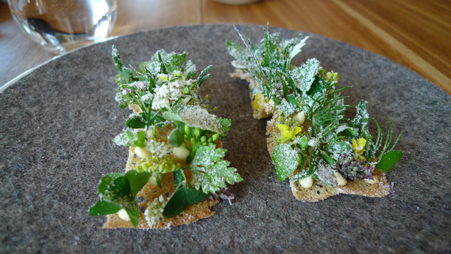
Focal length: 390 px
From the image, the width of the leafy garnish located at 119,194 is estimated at two centimetres.
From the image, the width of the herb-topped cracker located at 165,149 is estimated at five centimetres.
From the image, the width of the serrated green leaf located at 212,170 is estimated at two centimetres.
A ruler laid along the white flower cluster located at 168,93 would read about two centimetres.
